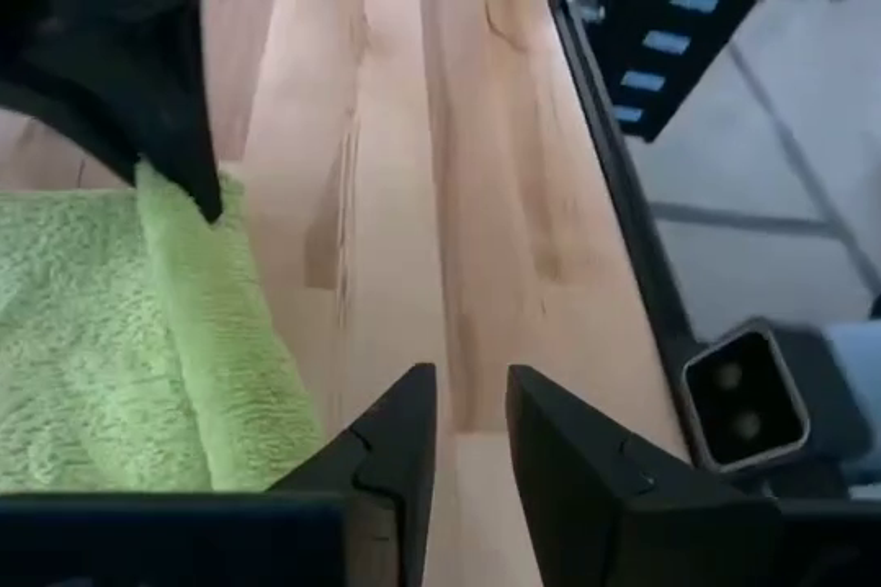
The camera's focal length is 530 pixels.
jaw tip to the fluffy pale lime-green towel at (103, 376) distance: 0.13 meters
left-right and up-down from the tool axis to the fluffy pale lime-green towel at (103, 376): left by 0.12 meters / down by 0.03 meters
